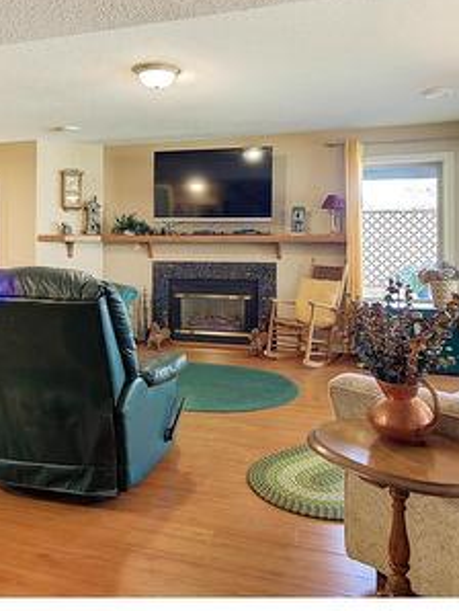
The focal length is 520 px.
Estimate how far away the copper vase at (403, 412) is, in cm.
141.0
